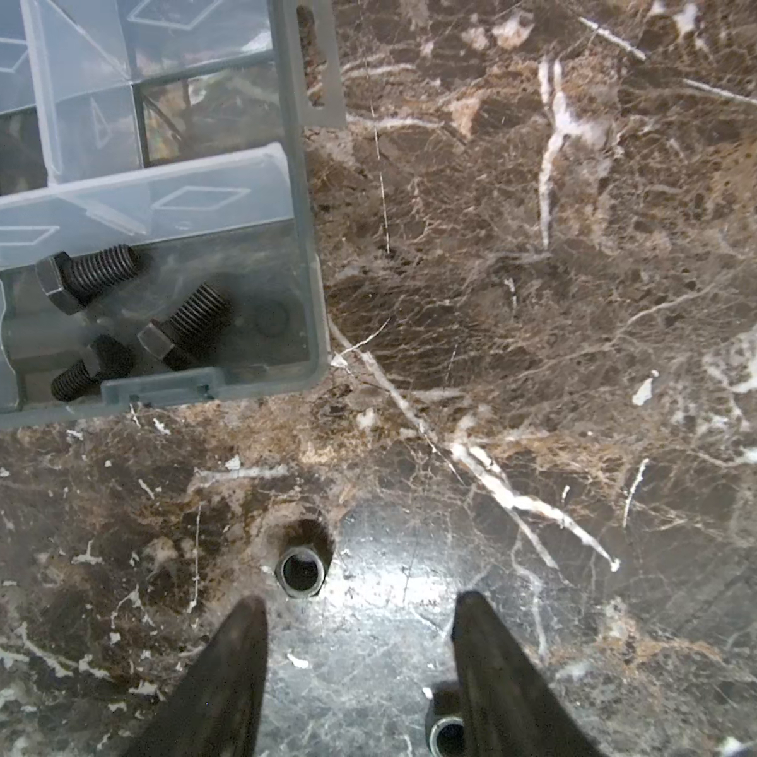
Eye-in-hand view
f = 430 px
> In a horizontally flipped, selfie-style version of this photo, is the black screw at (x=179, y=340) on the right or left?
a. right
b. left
a
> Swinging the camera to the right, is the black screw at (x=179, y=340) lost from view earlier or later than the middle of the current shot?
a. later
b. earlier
b
